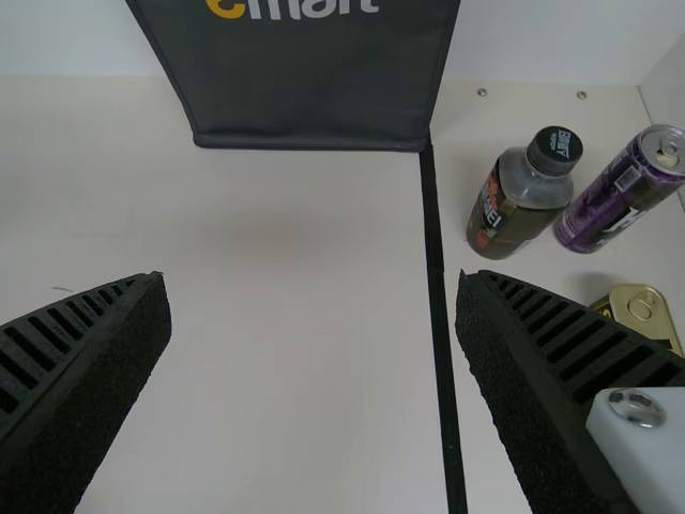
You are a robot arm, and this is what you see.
Prompt: In OpenGL-style texture coordinates with v = 0 at the bottom of the image, which has the smaller v, the black strip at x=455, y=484 or the bottle at x=527, y=192?
(a) the bottle
(b) the black strip
Response: (b)

Prompt: To drag the black strip away from the centre of the photo, which way should it be pulled, left or right?
(a) left
(b) right
Response: (b)

Prompt: To drag the small tin at x=636, y=305 toward the centre of the photo, which way should it be pulled, left or right?
(a) right
(b) left
Response: (b)

Prompt: If you read the photo like a line of Hebrew text, does the bottle at x=527, y=192 come after or before the middle?
(a) after
(b) before
Response: (b)

